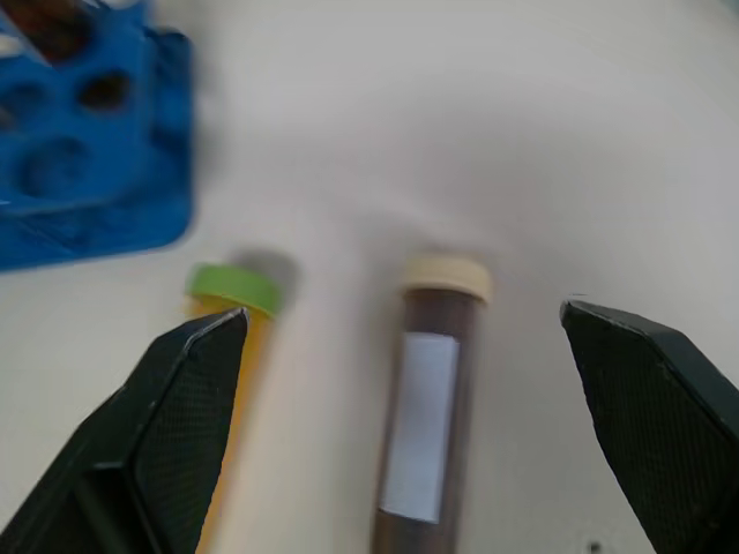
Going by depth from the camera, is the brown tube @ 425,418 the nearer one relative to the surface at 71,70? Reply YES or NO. YES.
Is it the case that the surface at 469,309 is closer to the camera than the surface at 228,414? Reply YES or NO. NO.
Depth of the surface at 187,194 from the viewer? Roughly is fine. 20 cm.
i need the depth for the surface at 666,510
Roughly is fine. 7 cm.
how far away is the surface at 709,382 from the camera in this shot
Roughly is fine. 6 cm.
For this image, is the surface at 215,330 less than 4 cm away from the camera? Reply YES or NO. NO.
